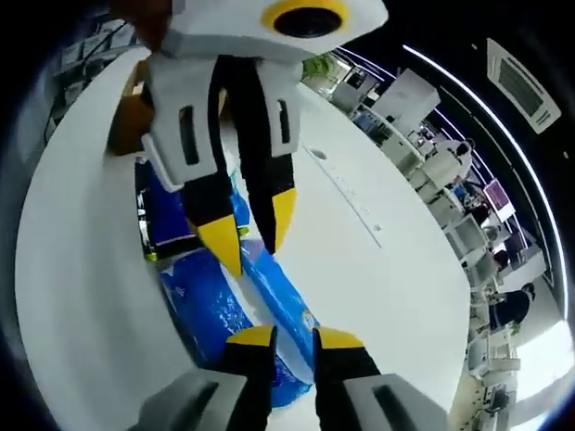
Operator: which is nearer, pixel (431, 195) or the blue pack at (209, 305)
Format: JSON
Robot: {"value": "blue pack at (209, 305)"}
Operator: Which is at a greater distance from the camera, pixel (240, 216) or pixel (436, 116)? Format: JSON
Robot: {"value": "pixel (436, 116)"}
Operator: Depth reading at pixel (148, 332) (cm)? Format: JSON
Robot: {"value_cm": 11.1}
